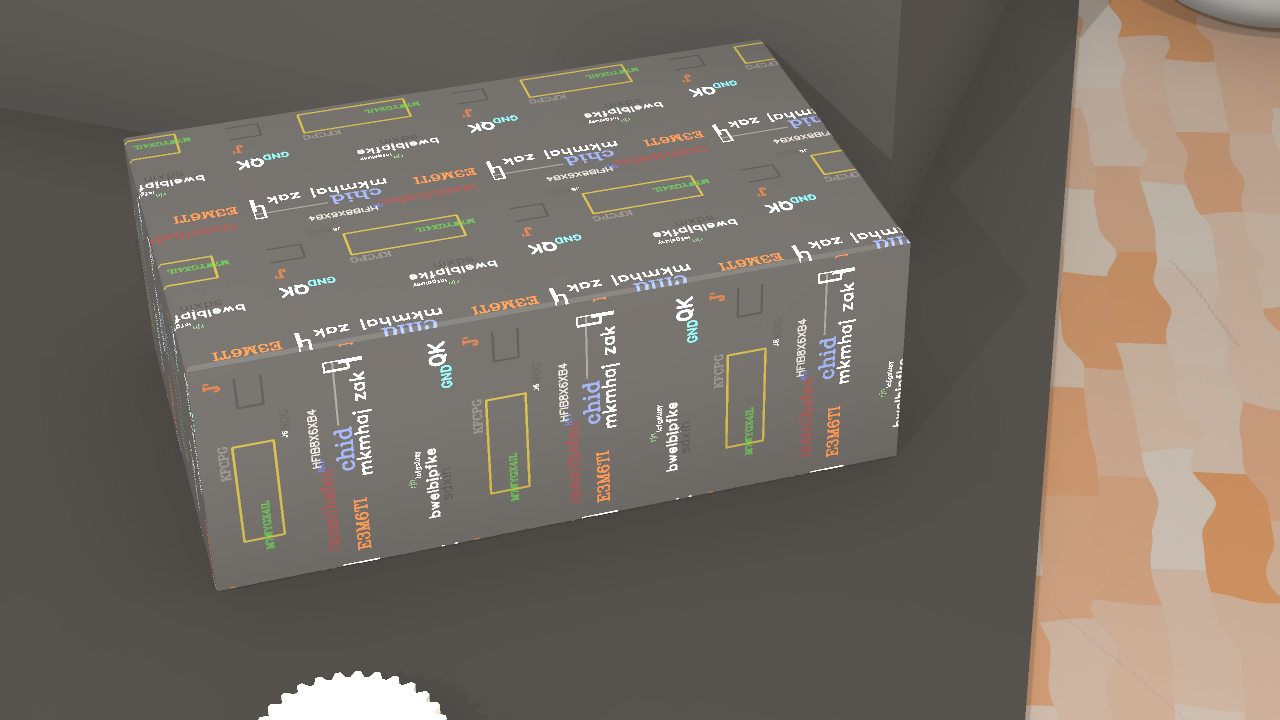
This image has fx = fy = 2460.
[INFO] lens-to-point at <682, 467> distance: 58 cm
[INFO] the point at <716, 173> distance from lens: 58 cm
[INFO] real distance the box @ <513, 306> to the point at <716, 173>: 7 cm
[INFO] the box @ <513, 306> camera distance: 54 cm
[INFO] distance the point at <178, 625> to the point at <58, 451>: 7 cm
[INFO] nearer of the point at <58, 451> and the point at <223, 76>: the point at <58, 451>
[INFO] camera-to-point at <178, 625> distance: 55 cm
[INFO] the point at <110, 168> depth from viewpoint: 71 cm
